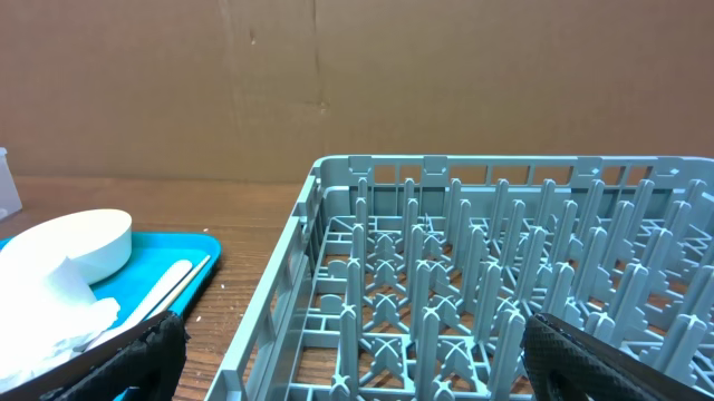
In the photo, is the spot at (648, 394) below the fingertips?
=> yes
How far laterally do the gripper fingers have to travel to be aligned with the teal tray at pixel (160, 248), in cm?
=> left by 24.5
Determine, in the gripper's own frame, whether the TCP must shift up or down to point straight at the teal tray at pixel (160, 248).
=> down
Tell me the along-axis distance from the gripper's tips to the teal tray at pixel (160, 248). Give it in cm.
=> 31.2
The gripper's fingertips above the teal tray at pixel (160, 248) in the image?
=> no
